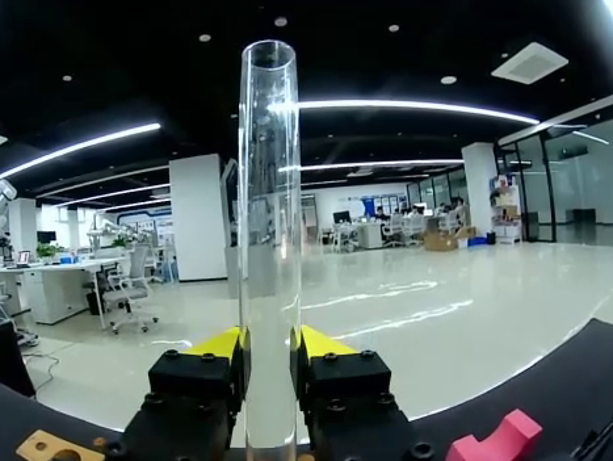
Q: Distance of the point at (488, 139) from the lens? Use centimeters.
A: 512.3 centimeters
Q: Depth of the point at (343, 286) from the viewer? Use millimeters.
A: 3702 millimeters
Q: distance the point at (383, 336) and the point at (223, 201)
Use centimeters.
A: 369.6 centimeters
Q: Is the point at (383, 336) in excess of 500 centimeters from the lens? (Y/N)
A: N
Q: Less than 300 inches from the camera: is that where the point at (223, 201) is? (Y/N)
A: Y
